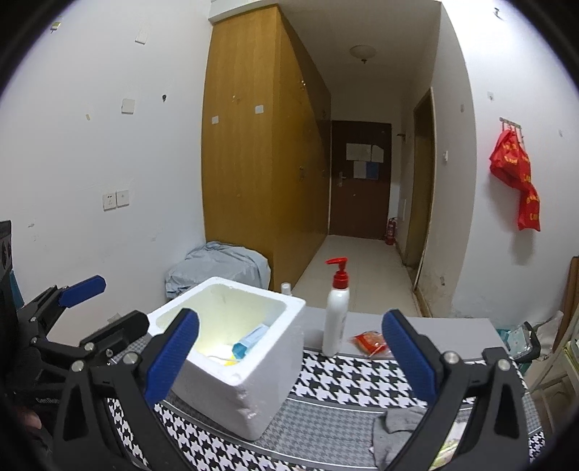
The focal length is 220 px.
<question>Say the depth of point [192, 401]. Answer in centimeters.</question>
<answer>24.9cm</answer>
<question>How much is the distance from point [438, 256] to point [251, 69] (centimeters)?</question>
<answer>200.4cm</answer>
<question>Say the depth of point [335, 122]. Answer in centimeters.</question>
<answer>334.8cm</answer>
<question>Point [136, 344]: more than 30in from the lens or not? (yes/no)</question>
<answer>no</answer>
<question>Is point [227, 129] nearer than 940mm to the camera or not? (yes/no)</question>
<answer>no</answer>
